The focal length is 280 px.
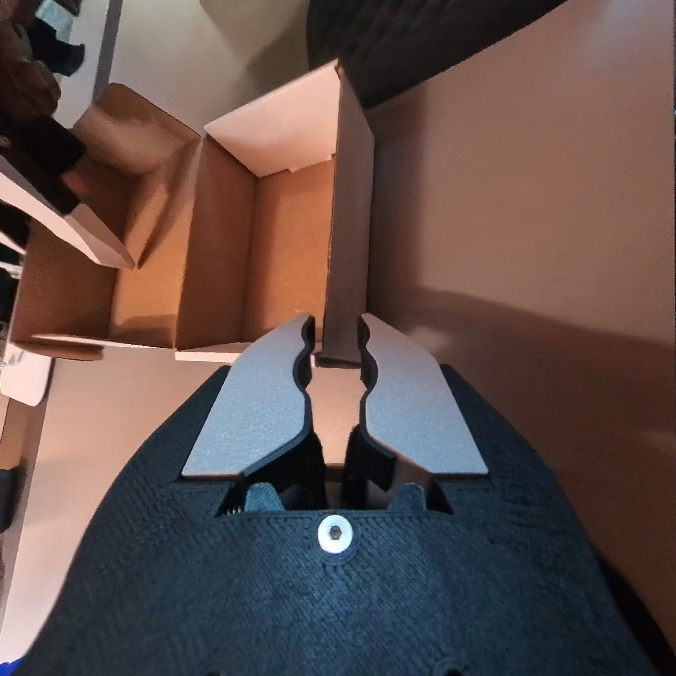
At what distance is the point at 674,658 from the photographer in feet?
0.32

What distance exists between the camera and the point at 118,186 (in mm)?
227

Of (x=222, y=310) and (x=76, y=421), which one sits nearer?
(x=222, y=310)

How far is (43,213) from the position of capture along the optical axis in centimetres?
15.9

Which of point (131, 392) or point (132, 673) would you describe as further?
point (131, 392)

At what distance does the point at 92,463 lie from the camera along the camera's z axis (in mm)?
299

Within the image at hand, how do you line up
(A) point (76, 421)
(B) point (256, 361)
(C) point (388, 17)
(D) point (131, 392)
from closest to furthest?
(B) point (256, 361), (C) point (388, 17), (D) point (131, 392), (A) point (76, 421)

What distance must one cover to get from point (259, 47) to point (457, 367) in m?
0.33

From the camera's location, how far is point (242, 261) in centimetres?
22.3

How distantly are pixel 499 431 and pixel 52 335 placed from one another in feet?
0.82

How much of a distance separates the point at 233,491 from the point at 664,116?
0.725 feet

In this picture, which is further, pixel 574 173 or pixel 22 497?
pixel 22 497

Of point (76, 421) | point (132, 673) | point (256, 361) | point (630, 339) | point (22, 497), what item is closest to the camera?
point (132, 673)

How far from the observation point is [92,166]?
0.21 m

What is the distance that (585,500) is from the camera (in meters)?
0.12

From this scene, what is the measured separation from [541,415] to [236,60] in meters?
0.39

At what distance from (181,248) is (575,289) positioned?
226mm

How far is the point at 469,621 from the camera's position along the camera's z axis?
0.04 m

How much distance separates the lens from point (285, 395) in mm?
83

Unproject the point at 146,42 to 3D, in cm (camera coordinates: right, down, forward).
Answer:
(-24.6, -38.0, 37.0)

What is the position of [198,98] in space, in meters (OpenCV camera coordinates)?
(-0.145, -0.249, 0.298)

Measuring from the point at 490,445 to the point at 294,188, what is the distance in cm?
21.6

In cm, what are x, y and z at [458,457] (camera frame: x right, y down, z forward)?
(2.8, 2.8, 6.6)
